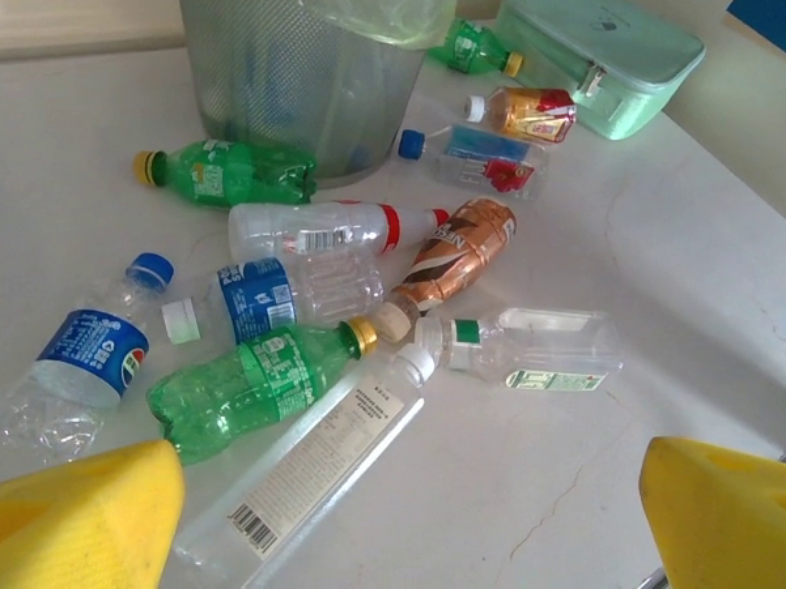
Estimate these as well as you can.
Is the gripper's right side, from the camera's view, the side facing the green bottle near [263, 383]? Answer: no
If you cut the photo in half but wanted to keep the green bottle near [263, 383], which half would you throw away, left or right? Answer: right
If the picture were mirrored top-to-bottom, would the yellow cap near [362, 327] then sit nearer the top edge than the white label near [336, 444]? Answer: no
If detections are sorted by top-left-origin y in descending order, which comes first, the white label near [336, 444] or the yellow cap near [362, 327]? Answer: the white label
